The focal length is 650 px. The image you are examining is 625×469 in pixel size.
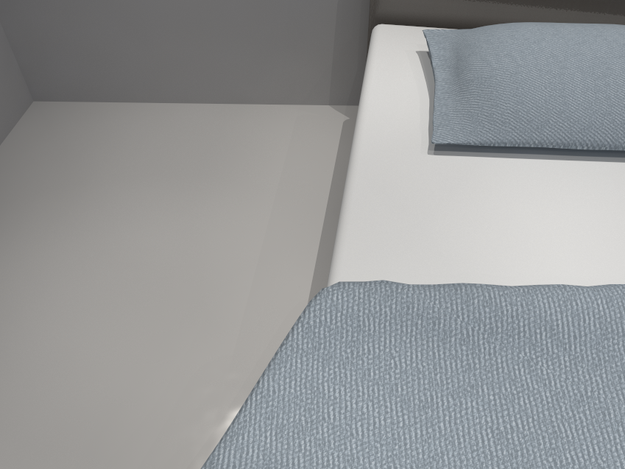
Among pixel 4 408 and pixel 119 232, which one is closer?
pixel 4 408

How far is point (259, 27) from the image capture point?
83.7 inches

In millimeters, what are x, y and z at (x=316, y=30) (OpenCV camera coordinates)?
(14, -665, 2127)

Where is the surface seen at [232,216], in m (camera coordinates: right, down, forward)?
(-0.25, -0.05, 2.02)

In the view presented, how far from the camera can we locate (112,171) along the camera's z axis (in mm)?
2159

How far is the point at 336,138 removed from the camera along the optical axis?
2248 mm

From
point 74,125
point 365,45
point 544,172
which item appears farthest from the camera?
point 74,125

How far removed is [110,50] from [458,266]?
1.48 meters

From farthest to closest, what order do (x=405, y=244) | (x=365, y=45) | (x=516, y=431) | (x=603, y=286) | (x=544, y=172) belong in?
(x=365, y=45) > (x=544, y=172) > (x=405, y=244) > (x=603, y=286) > (x=516, y=431)

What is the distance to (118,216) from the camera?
2.03 meters

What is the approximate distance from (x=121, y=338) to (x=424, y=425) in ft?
3.12

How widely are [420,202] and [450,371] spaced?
45cm

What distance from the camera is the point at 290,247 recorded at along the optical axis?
1942 millimetres

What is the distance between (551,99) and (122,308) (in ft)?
4.05

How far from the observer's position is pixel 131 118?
233cm

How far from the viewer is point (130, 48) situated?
2208 millimetres

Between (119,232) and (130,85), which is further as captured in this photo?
(130,85)

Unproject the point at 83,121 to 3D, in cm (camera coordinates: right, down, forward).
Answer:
(-82, -41, 232)

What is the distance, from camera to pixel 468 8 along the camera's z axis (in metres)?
1.90

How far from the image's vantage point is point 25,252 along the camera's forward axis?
1.94m

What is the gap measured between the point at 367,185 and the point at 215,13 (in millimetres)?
940

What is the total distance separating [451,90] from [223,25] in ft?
2.86

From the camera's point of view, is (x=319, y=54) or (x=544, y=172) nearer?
(x=544, y=172)
